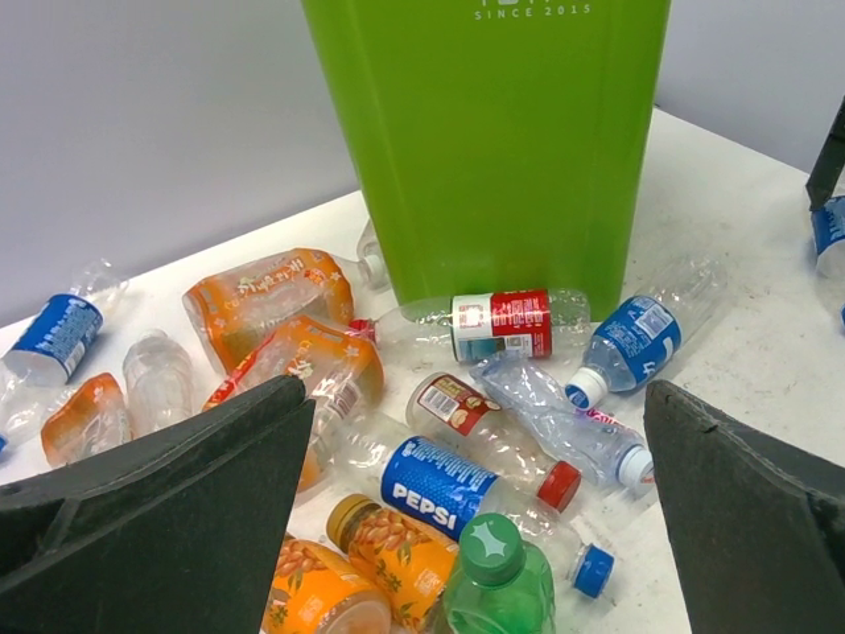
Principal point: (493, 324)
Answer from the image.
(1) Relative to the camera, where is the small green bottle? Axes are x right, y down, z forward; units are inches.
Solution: (0.1, 5.2, 10.8)
